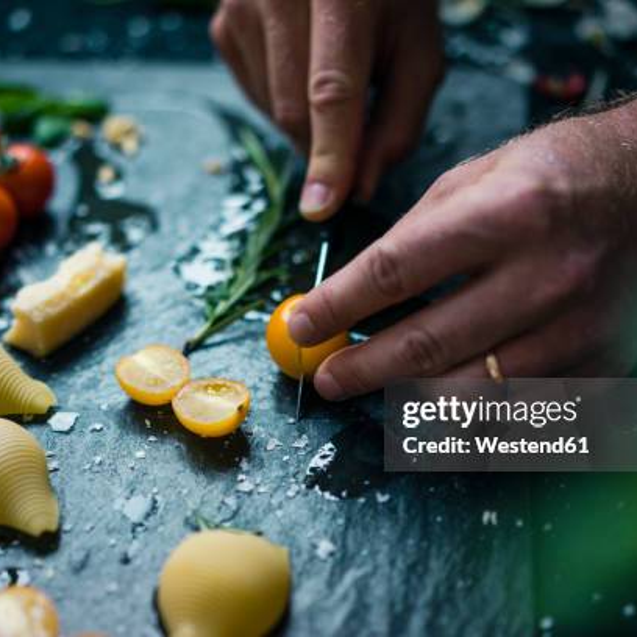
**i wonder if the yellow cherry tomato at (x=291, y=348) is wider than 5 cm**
Nope

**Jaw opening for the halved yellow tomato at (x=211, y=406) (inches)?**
1.0 in

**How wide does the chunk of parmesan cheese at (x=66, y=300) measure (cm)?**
2.1 cm

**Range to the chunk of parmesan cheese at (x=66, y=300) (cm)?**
49.5 cm

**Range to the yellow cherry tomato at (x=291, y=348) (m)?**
0.468 m

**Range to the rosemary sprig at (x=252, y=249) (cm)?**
52.6 cm

